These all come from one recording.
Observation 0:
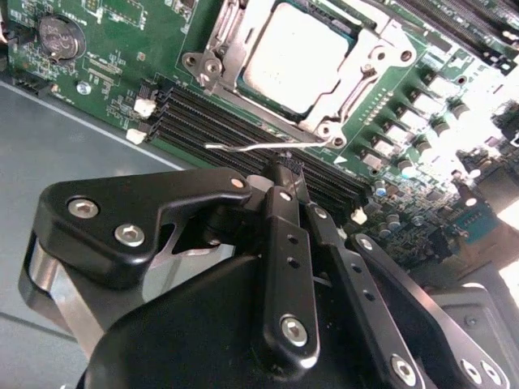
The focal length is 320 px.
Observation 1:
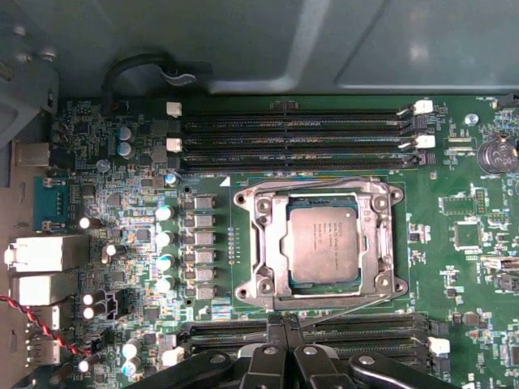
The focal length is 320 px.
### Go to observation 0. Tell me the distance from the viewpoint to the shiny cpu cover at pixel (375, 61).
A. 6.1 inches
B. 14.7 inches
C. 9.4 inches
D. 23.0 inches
A

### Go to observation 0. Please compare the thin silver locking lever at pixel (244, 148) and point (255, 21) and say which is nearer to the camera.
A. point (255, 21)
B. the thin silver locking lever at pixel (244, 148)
A

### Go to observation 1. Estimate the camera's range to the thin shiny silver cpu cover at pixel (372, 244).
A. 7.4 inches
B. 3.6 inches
A

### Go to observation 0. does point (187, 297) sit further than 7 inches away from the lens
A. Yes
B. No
B

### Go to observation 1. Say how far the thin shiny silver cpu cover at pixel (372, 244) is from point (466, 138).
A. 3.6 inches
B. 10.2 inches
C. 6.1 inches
A

